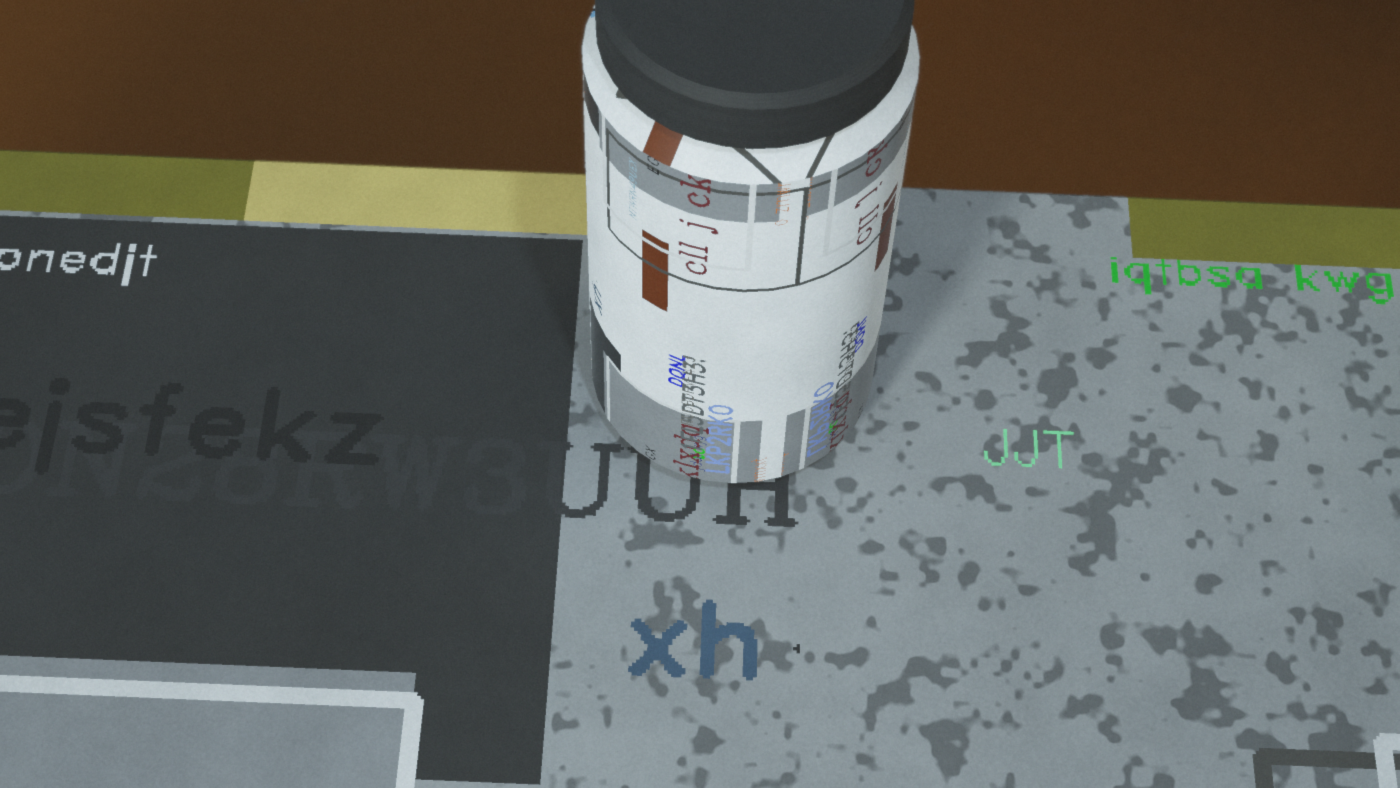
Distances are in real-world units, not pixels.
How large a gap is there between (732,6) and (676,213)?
4.1cm

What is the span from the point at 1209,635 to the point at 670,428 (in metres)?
0.124

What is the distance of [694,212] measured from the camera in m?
0.441

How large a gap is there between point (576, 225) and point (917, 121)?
93.8 cm

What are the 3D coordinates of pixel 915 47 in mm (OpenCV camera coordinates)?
(41, -66, 449)

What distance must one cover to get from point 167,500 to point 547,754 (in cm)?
10.5

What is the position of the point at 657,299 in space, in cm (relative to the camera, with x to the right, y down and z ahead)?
(-0.8, -1.9, 47.0)

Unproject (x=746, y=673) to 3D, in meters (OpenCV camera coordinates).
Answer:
(0.010, 0.059, 0.500)

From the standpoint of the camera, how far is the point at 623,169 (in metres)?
0.445

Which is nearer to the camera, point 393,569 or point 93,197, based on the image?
point 393,569

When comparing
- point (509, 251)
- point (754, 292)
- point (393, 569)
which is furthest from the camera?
point (509, 251)

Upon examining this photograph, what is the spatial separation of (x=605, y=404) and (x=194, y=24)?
105.8 centimetres

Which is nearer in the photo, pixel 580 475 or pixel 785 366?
pixel 785 366

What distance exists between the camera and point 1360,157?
1471mm

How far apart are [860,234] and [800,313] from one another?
0.84 inches

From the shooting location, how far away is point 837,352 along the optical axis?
0.489 m

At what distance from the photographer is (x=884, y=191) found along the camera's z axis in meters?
0.455

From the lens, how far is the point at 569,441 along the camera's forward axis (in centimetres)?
53.1

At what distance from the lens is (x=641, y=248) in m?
0.460

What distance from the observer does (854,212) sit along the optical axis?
1.475 ft

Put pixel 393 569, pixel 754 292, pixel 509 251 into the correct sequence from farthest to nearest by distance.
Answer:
pixel 509 251, pixel 393 569, pixel 754 292

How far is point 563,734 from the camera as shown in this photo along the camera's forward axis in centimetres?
49.2
